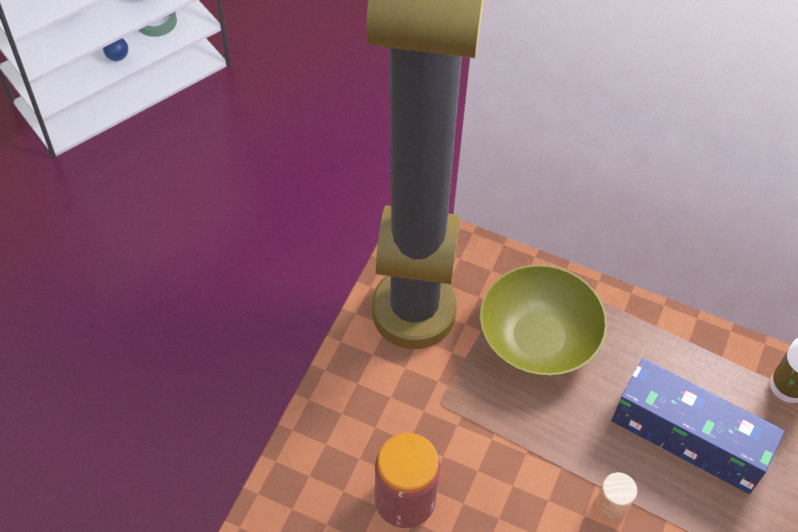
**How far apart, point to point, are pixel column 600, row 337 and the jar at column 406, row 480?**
Around 0.37 m, point to point.

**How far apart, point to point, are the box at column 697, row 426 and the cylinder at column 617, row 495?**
Around 0.14 m, point to point.

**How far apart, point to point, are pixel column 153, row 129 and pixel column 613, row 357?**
Around 1.62 m, point to point.

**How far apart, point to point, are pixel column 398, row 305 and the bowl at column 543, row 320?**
Around 0.22 m, point to point.

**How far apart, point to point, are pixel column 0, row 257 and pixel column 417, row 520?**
Around 1.57 m, point to point.

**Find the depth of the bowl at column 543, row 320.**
Close to 1.67 m.

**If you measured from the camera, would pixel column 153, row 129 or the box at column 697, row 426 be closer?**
the box at column 697, row 426

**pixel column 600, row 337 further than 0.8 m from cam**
Yes.

